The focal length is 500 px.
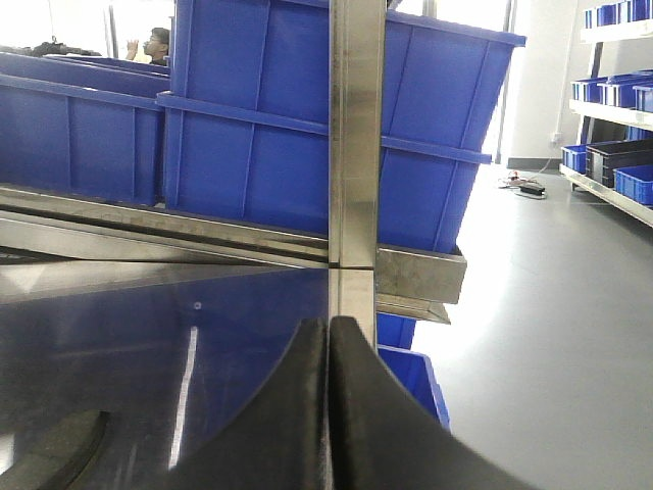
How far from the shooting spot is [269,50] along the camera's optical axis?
691 millimetres

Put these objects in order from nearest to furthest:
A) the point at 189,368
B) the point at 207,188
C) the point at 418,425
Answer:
the point at 418,425, the point at 189,368, the point at 207,188

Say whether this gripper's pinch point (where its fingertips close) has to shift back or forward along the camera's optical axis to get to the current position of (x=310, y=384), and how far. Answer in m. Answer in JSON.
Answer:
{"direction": "back", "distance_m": 0.033}

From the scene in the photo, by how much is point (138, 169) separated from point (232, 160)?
166 millimetres

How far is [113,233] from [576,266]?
3135 millimetres

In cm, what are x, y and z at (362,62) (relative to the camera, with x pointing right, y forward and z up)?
(4.5, 60.4, 19.8)

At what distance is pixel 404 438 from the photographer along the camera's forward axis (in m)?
0.07

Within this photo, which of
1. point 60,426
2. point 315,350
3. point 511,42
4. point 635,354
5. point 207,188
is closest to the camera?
point 315,350

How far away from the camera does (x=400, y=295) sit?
0.76m

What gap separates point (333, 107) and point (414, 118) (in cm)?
15.0

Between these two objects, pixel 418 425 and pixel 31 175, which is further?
pixel 31 175

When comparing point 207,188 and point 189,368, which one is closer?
point 189,368

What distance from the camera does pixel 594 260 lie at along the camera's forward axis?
3.27 meters

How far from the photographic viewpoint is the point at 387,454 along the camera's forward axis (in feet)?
0.22

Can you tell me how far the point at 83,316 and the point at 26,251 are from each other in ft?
0.77

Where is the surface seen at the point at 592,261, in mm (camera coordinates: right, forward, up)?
(1712, 3250, -218)

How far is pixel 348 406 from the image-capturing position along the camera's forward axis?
85mm

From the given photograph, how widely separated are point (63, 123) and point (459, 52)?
59.3cm

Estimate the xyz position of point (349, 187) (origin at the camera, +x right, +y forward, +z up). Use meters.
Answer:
(0.031, 0.654, 0.053)

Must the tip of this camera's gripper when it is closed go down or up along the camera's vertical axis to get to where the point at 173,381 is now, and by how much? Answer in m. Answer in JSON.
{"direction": "down", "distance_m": 0.102}

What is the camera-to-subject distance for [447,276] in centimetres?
74.3

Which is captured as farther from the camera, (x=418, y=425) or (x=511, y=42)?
(x=511, y=42)

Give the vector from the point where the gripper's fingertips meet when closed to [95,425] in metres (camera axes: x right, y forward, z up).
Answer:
(-0.164, 0.241, -0.111)

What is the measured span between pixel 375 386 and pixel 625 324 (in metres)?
2.87

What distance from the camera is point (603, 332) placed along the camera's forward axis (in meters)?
2.42

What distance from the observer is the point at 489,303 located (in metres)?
2.71

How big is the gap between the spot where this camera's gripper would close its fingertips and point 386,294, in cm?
65.2
